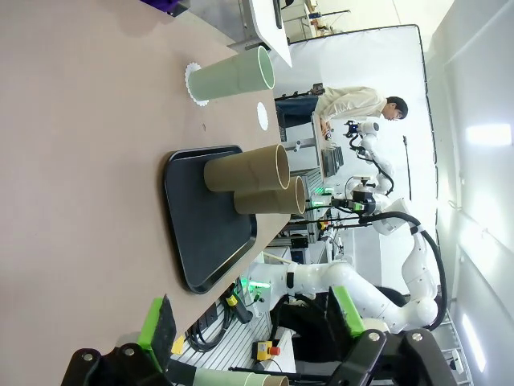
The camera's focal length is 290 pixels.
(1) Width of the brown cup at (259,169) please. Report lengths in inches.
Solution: 2.9
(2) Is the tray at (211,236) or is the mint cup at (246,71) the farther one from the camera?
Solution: tray
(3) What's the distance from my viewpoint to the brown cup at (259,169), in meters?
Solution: 0.520
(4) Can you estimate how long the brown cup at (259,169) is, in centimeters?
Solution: 16.9
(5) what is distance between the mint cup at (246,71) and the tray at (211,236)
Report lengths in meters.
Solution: 0.328
